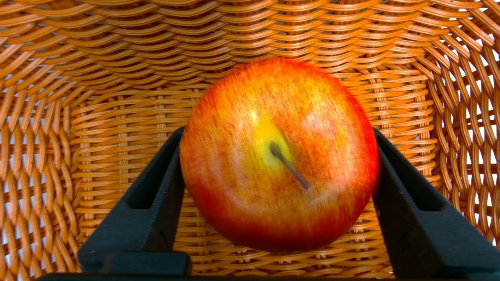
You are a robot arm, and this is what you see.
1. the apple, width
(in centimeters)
6.4 centimeters
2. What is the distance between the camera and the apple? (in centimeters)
7.5 centimeters
